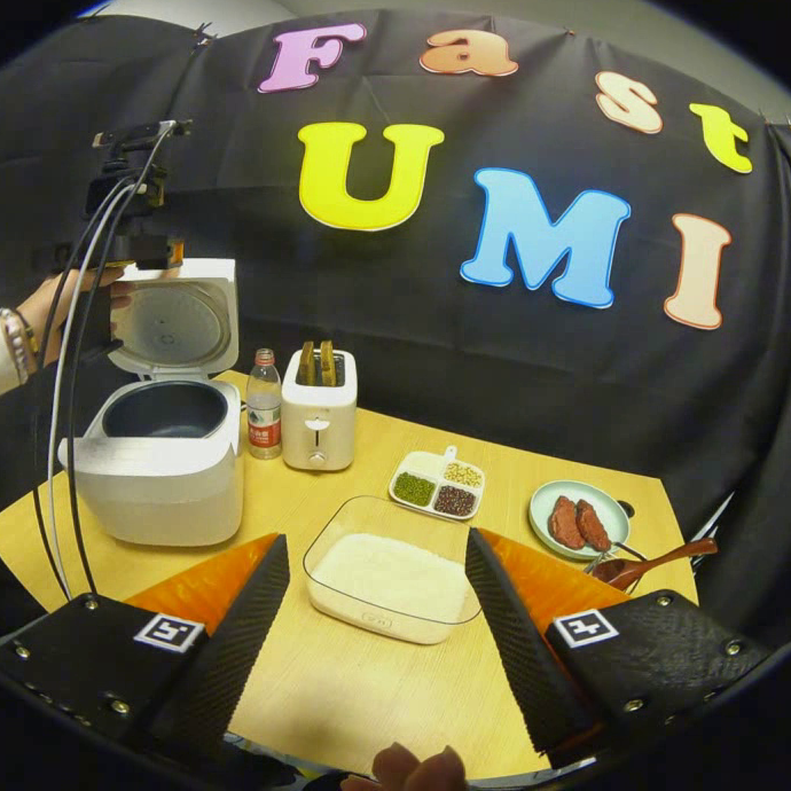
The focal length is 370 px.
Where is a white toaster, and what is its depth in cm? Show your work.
Location: (319, 408)
Opposite edges: (281, 410), (354, 410)
Apparent size = 354 - 281 = 73 px
Physical size: about 11.5 cm
Depth = focal length * physical size / apparent size = 370 * 11.5 / 73 = 58.3 cm
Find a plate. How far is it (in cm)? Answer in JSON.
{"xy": [579, 491], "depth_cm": 59.1}
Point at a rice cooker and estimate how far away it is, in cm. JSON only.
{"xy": [161, 483], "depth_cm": 33.8}
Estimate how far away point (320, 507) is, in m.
0.55
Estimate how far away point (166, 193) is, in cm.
72.3
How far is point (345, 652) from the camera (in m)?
0.31
